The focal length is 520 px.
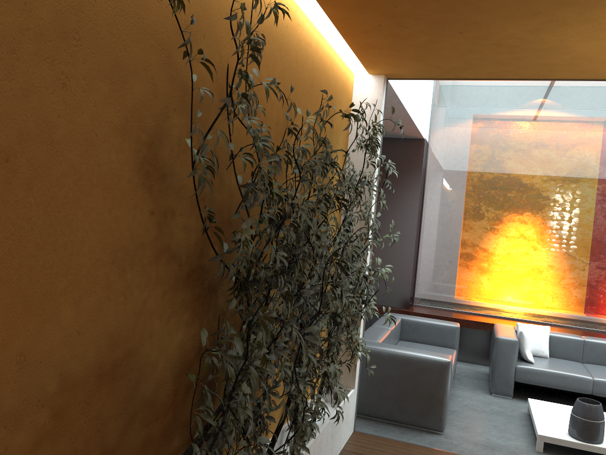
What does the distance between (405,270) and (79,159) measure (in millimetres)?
6276

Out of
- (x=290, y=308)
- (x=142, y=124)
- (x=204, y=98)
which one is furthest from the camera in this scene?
(x=204, y=98)

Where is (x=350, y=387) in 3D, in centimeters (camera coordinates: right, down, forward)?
(39, 133, 436)

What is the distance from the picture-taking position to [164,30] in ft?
6.05

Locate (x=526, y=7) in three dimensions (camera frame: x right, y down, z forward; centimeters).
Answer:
(118, -116, 278)

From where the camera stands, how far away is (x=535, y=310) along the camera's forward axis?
7.27 m

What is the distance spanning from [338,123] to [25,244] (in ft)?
9.75

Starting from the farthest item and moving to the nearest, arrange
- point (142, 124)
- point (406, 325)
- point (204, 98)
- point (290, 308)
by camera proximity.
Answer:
point (406, 325)
point (204, 98)
point (290, 308)
point (142, 124)

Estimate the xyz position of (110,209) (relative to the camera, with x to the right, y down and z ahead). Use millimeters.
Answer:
(-610, -57, 1662)

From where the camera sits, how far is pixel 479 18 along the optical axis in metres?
2.97

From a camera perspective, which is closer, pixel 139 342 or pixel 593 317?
pixel 139 342

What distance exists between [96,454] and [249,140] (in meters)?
1.51

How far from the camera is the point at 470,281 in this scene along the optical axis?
7.55 m

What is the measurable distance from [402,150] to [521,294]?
8.56 feet

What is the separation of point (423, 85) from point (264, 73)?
4463 mm

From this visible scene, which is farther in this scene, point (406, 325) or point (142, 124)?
point (406, 325)

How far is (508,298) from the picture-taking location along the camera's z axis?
7.39 m

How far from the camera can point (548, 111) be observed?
724 centimetres

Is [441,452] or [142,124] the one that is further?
[441,452]

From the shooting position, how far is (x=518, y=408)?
5.46m

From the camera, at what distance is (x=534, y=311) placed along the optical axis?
728 centimetres

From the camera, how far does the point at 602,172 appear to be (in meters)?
7.02

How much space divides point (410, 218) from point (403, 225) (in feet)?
0.46
